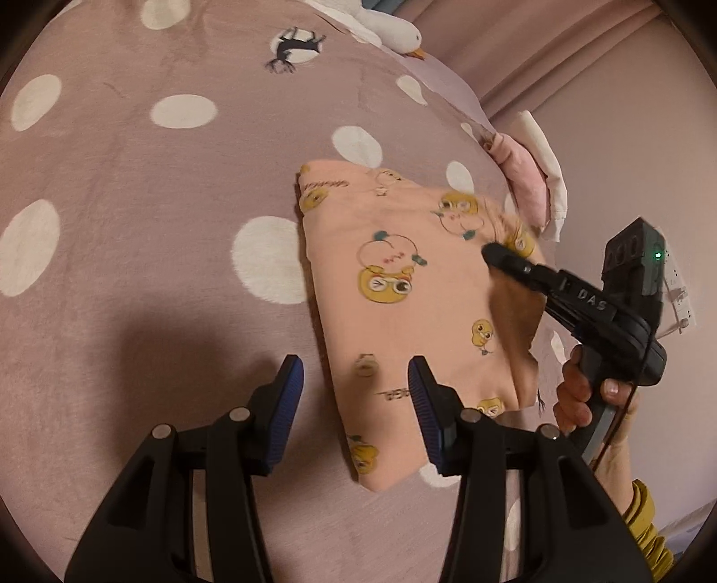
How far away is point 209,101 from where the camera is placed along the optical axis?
191 mm

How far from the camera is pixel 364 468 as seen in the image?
13.2 cm

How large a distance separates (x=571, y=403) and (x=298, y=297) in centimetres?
22.7

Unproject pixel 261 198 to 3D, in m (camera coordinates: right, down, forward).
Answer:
(-0.070, -0.069, 0.183)

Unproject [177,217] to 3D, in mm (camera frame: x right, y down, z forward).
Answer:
(-112, -48, 140)

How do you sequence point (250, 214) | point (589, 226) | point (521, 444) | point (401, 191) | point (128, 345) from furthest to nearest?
point (589, 226), point (401, 191), point (250, 214), point (128, 345), point (521, 444)

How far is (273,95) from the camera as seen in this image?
234 mm

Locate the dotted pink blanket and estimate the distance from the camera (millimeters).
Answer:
(135,202), 126 millimeters

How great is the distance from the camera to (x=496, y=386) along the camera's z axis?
0.175m

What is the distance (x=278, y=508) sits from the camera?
4.15 inches

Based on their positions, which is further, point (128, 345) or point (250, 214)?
point (250, 214)

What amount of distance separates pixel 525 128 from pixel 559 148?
0.881m

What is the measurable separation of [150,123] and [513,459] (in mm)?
311

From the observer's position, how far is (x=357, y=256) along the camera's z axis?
6.74 inches

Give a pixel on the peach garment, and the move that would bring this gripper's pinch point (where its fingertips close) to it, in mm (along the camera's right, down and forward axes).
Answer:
[417,287], offset (38, -39, 43)

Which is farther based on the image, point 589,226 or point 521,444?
point 589,226

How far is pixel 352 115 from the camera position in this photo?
0.288m

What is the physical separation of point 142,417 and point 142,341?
3.8cm

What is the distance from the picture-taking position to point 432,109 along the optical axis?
0.369 metres
